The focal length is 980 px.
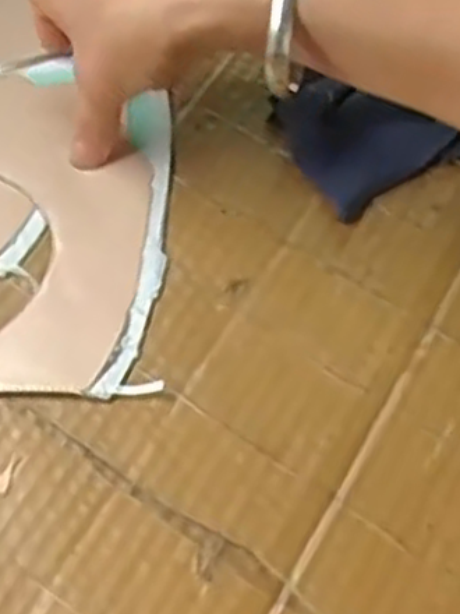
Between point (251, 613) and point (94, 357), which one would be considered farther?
point (94, 357)

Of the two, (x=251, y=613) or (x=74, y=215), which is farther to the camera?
(x=74, y=215)

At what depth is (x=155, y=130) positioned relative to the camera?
17.74 inches

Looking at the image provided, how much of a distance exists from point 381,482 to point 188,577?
0.079m

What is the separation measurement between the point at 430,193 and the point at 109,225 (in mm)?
144

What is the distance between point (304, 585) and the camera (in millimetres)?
364

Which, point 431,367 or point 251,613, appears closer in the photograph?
point 251,613

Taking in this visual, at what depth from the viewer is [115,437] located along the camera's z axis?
0.388 metres

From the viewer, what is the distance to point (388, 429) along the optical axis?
1.283 feet

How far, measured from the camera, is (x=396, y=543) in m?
0.370

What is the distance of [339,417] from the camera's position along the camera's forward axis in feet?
1.285

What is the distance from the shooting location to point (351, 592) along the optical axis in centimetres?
36.3

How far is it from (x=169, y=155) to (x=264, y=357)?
108 mm

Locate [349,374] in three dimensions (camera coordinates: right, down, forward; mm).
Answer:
(47, 26, 400)

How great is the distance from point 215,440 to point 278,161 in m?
0.135

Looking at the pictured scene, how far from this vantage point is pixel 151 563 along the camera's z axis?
36.6cm

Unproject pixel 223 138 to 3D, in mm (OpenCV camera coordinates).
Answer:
(-3, -79, 454)

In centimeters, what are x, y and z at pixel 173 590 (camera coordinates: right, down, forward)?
(-2.0, 9.9, 36.3)

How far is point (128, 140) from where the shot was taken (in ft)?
1.465

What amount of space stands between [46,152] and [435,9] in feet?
0.658

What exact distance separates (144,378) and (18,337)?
56 millimetres
